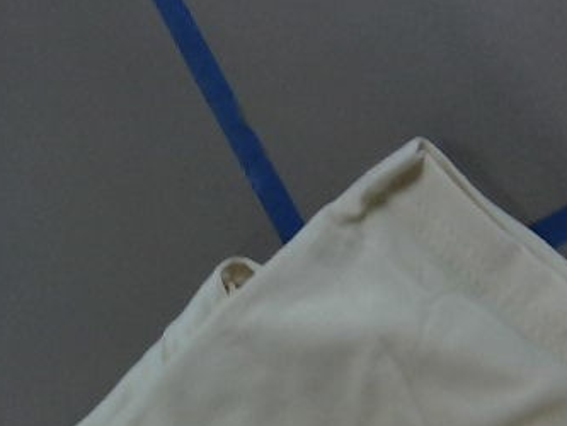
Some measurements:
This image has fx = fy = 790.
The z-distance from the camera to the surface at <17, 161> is 30.5 centimetres.
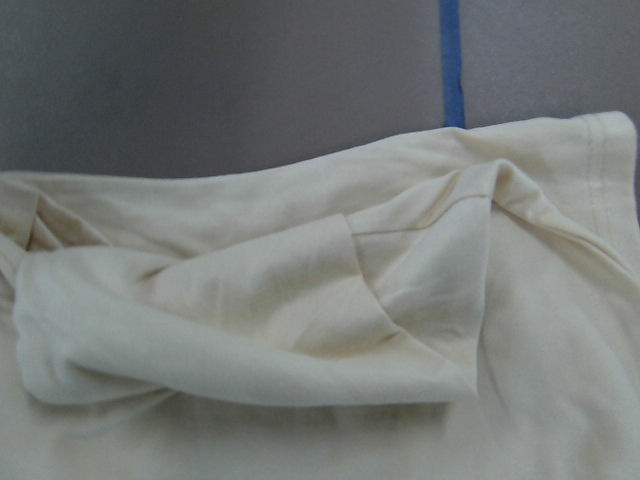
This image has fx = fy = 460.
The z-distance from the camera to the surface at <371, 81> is 23.3 centimetres.
